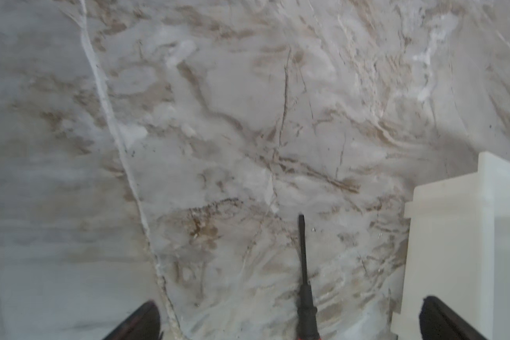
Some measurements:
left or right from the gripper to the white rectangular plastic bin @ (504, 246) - Right
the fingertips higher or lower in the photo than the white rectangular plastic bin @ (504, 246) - Lower
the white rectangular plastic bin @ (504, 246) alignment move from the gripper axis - Right 20.9 centimetres; down 10.0 centimetres
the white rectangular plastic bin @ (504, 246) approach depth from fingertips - 13.1 centimetres
